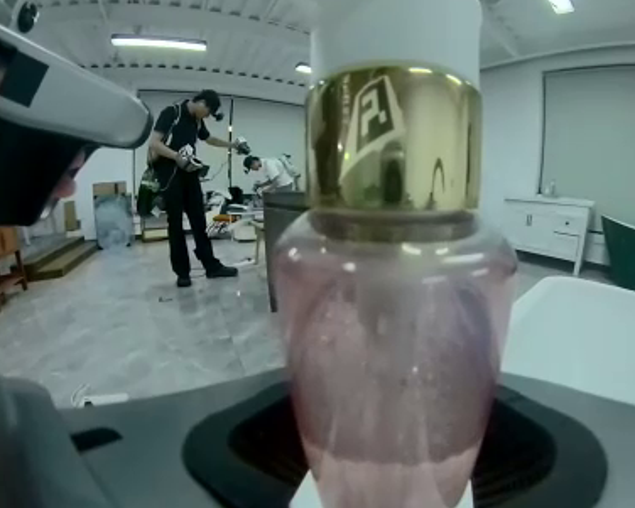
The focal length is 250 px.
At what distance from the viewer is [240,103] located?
4508 mm

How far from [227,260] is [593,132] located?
14.339 ft

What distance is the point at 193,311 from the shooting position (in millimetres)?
1723

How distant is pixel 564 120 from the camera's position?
178.0cm

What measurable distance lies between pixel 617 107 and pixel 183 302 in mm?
4484

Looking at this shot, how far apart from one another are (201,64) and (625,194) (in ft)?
20.233

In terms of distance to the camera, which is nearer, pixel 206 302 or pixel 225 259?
pixel 206 302

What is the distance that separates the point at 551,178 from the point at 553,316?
116.71 inches

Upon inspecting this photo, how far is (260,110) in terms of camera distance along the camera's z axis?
15.252 ft

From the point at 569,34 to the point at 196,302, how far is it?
445.3 centimetres

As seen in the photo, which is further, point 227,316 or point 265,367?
point 227,316

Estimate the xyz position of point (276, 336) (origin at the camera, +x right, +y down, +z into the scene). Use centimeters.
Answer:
(-23.6, 44.7, 140.4)

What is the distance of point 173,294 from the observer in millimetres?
1993

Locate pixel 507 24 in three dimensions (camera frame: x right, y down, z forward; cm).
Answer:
(185.6, -257.4, 163.7)

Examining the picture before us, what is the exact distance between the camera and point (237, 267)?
262.7 cm

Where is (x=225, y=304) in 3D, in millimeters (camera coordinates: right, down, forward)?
(-653, 351, 1828)

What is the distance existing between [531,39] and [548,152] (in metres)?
1.446

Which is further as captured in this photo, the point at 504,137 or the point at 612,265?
the point at 504,137

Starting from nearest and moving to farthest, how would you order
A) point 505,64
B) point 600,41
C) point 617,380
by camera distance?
point 617,380, point 600,41, point 505,64

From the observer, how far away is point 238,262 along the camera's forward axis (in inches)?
110.83

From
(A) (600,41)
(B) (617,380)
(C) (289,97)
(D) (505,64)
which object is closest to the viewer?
(B) (617,380)

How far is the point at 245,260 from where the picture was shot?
2824 mm

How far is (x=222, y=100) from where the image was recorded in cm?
437.3
